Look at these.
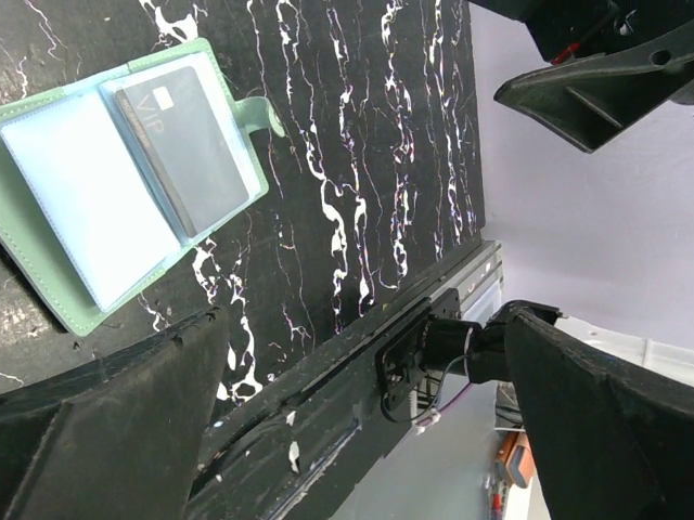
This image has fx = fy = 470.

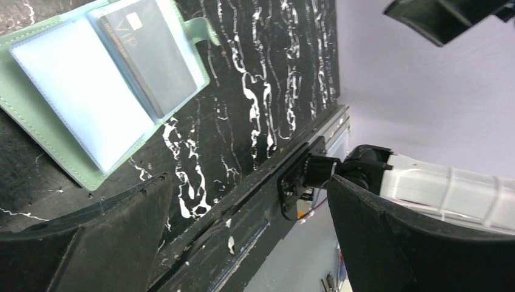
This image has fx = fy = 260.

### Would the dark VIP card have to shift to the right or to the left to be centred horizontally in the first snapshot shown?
Right

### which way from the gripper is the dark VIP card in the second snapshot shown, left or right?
Left

